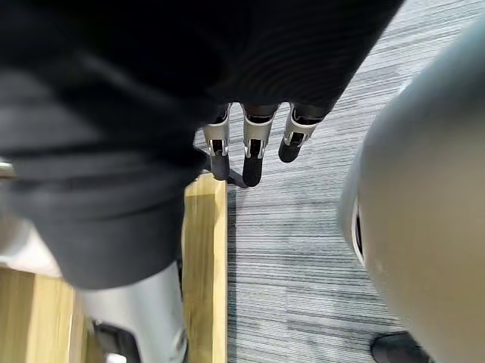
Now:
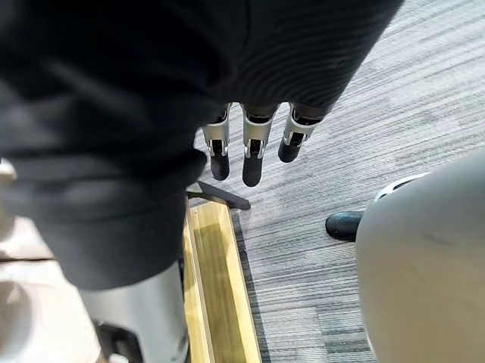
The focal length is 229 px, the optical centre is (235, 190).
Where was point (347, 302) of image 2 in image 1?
[315, 289]
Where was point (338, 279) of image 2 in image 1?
[312, 267]
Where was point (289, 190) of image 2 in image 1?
[287, 177]
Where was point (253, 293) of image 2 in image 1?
[233, 263]
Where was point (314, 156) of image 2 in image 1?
[318, 150]
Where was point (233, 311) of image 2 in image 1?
[210, 274]
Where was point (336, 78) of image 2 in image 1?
on the gripper
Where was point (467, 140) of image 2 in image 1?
hidden
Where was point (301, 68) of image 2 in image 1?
on the gripper
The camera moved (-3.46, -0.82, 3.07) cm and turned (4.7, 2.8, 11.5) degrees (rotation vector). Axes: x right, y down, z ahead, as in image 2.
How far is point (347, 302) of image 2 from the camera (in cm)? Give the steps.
In image 1: (315, 289)
Lens distortion: small
Corrected for the turn = (315, 289) rotated by (-4.7, -2.8, -11.5) degrees = (326, 292)
Disparity in x = 326 - 347 = -21 px
Pixels from centre = 326 - 235 = 91 px
Depth = (focal length × move right - pixels from centre × move ahead) / disparity = (229 × (-3.46) - 91 × 3.07) / (-21) = (-792.34 - 279.37) / (-21) = -1071.71 / (-21) = 51.0 cm
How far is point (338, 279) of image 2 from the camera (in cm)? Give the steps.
In image 1: (312, 267)
Lens distortion: small
Corrected for the turn = (312, 267) rotated by (-4.7, -2.8, -11.5) degrees = (318, 271)
Disparity in x = 318 - 338 = -20 px
Pixels from centre = 318 - 235 = 83 px
Depth = (focal length × move right - pixels from centre × move ahead) / disparity = (229 × (-3.46) - 83 × 3.07) / (-20) = (-792.34 - 254.81) / (-20) = -1047.15 / (-20) = 52.4 cm
